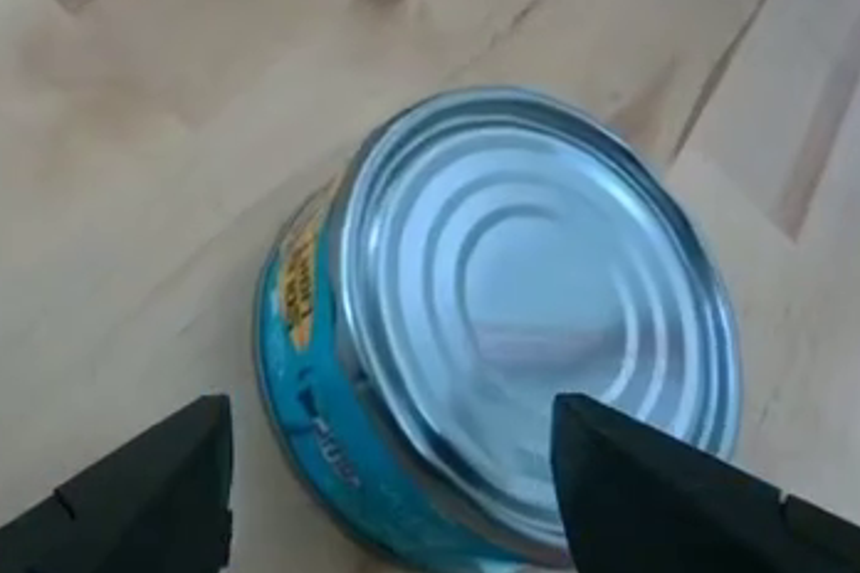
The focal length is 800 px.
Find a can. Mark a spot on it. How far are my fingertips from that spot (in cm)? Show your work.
Where the fingertips would meet: at (400, 424), depth ~ 11.0 cm
Can: at (493, 280), depth ~ 12.9 cm
Ahead = object depth - fingertip depth = 12.9 - 11.0 = 1.9 cm
Right of the fingertips ~ 1.7 cm
Down from the fingertips ~ -2.0 cm
Total distance = sqrt(ahead**2 + right**2 + down**2) = sqrt(1.9**2 + 1.7**2 + (-2.0)**2) = 3.2 cm
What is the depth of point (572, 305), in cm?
13.4
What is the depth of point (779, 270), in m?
0.21
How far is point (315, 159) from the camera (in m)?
0.16
